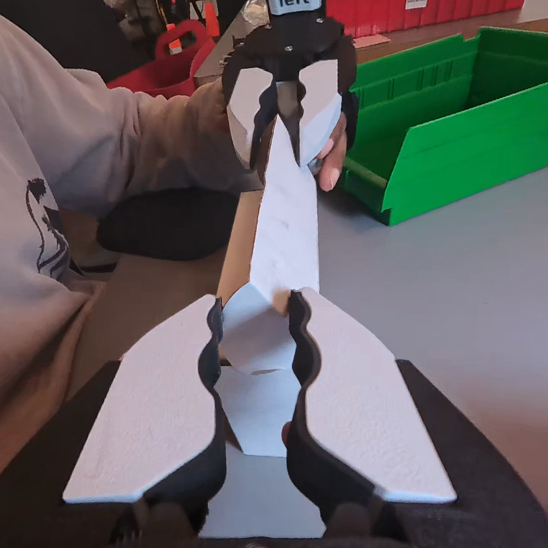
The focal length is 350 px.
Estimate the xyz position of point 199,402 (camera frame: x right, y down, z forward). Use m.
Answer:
(-0.018, 0.030, 0.077)

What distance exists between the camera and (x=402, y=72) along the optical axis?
20.54 inches

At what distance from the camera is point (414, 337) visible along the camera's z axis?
0.278 metres

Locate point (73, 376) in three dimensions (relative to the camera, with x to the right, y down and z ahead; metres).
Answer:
(-0.175, 0.092, 0.288)

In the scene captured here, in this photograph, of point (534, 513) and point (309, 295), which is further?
point (309, 295)

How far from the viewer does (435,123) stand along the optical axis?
1.077 ft

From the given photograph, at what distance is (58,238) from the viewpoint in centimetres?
37.6

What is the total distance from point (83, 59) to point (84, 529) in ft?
4.236

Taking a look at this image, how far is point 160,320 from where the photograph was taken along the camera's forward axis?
0.328 metres

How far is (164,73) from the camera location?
1.144 metres

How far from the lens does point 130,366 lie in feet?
0.288

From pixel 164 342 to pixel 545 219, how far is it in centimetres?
41.1

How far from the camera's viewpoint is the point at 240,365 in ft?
0.476

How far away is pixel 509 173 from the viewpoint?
42.2 centimetres

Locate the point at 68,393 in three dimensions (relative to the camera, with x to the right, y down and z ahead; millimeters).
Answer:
(-173, 103, 277)

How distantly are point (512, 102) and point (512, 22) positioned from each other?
0.531m

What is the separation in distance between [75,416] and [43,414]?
0.797 feet

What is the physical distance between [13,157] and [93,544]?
1.341 ft

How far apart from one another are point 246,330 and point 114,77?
1249 mm
